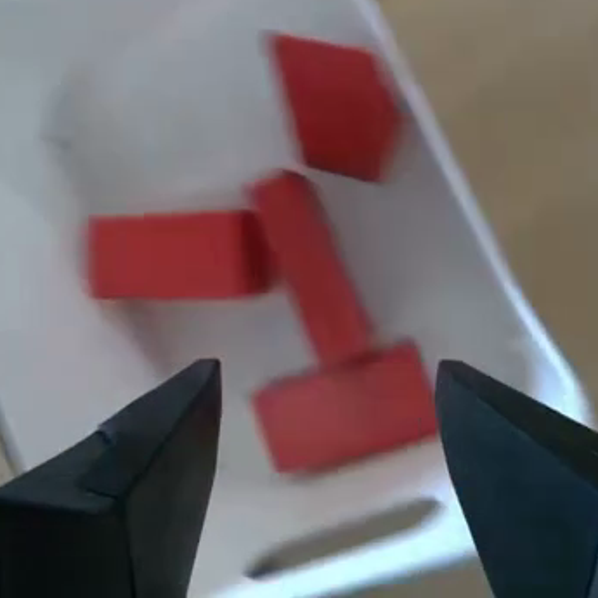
- Would tapping the white tray located at [80, 97] from the right move it closer to the middle of the image?
A: yes
B: no
- B
- In a right-to-left scan of the image, is the white tray located at [80, 97] met before or after the midpoint?
A: after
B: before
- A
